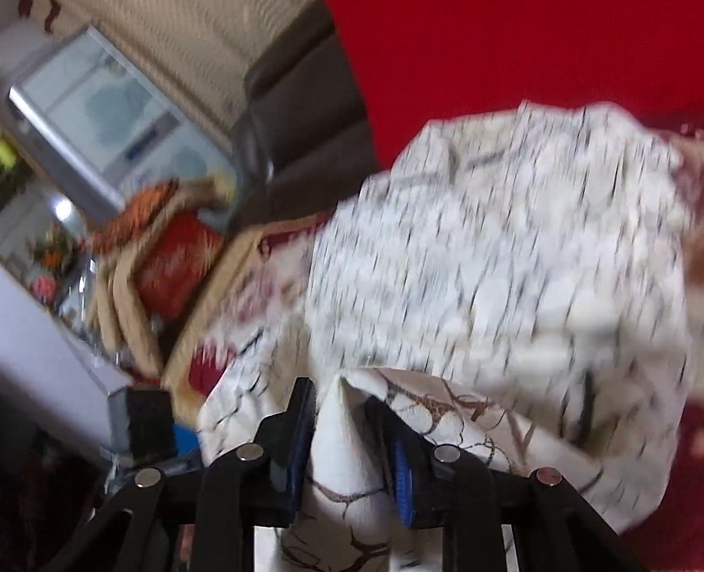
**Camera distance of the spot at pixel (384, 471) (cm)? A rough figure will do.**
8

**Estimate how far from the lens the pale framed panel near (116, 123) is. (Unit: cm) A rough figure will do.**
106

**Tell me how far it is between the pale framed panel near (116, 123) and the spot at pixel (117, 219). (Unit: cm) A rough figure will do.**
61

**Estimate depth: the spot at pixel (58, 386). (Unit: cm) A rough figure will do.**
98

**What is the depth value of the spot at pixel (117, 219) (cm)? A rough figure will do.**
83

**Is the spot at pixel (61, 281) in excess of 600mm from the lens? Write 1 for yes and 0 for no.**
1

